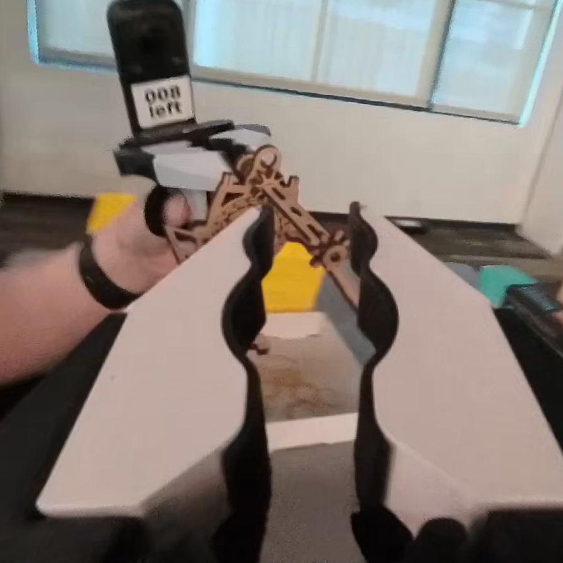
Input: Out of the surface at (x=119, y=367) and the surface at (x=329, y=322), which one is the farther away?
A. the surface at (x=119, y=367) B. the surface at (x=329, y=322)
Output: B
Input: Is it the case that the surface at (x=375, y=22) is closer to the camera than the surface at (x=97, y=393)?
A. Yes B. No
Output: B
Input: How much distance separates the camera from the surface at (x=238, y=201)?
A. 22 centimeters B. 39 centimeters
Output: A
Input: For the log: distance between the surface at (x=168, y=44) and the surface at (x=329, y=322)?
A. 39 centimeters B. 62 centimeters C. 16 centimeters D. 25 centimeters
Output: A
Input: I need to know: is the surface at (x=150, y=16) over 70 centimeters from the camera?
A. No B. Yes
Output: A
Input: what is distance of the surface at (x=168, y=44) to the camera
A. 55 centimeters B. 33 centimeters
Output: B
